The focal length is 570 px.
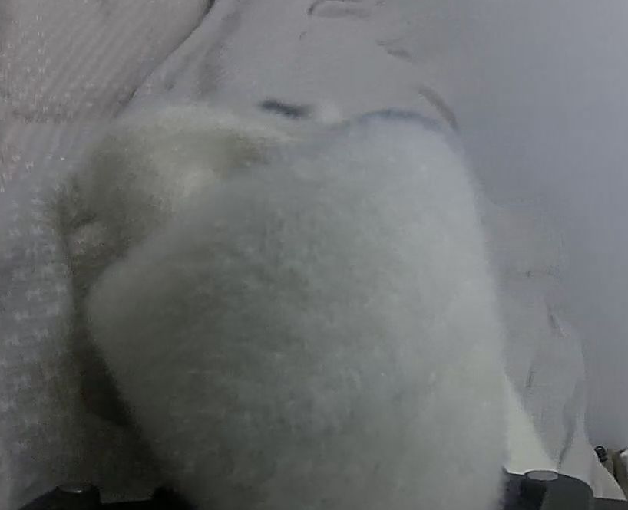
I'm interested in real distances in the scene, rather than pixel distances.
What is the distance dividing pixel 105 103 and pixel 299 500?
21.0cm

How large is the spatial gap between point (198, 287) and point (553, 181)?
1.230m

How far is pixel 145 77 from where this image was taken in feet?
0.889

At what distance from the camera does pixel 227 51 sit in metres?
0.328

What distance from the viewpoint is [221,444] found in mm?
86

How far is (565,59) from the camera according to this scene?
3.712 ft

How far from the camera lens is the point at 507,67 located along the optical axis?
1.191 metres

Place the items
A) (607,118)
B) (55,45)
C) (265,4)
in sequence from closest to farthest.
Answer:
(55,45) → (265,4) → (607,118)

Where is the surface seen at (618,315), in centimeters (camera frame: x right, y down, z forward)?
(67.9, 12.5, 115.4)

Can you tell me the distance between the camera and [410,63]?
2.156 feet

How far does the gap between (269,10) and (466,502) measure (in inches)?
15.10

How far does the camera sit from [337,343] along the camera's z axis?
0.086m

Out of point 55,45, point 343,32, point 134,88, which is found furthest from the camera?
point 343,32

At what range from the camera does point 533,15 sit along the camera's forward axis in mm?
1149

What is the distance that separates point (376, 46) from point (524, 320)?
33.8 centimetres

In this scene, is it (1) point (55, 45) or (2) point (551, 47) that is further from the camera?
(2) point (551, 47)

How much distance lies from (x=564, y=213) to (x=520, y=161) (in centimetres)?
15.2

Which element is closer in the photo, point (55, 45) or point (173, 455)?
point (173, 455)

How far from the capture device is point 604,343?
117.4 centimetres

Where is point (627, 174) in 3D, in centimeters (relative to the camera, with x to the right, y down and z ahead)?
(67.1, -19.1, 110.8)

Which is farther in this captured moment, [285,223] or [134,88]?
[134,88]

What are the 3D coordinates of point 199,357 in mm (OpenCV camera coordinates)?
(-18, 16, 88)

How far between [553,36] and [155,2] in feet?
3.596
